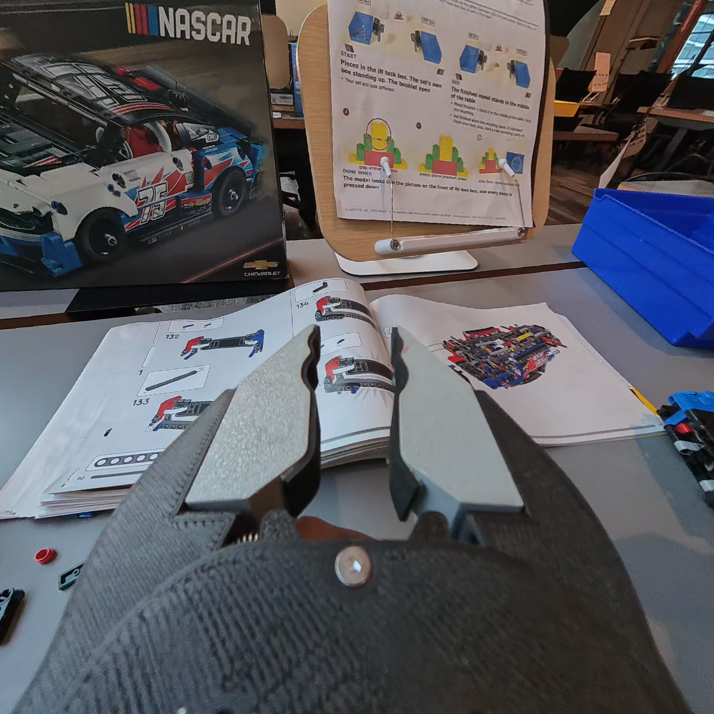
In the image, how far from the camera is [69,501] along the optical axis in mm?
184

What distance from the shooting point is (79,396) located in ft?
0.823

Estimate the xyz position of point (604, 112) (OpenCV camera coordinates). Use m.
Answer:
(3.224, -3.180, 3.896)

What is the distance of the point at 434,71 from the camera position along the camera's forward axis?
33.2 cm

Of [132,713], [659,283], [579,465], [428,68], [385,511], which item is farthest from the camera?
[659,283]

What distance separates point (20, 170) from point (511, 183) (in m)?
0.538

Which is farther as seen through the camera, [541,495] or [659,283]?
[659,283]

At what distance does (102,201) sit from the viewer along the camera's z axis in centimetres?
31.5

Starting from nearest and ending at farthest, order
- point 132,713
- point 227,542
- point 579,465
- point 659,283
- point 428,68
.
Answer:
point 132,713, point 227,542, point 579,465, point 428,68, point 659,283

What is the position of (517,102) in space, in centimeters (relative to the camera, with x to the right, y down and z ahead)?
(20.1, -31.9, 37.5)

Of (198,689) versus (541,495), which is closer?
(198,689)

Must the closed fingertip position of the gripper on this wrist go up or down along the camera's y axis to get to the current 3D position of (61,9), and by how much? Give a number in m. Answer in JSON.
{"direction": "up", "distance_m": 0.248}

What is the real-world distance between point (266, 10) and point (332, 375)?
4.976ft

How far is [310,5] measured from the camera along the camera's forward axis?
4404 mm

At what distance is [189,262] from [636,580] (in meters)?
0.498

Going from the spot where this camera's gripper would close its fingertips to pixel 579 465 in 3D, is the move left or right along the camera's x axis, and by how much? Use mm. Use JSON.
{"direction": "right", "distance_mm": 179}

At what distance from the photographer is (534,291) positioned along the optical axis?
0.438 metres

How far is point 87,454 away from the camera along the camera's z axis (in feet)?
0.680

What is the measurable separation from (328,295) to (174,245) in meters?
0.210

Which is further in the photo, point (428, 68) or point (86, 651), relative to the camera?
point (428, 68)

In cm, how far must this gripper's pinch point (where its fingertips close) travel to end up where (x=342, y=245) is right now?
21.9

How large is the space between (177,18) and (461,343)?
1.209 ft

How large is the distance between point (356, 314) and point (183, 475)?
22.8 centimetres

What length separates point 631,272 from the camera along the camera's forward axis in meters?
0.418

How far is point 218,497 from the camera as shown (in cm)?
6.4

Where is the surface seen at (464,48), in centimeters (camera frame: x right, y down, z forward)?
(12.2, -34.9, 33.9)

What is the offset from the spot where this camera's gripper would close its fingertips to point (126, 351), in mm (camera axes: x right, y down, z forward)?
(-223, 10, 138)
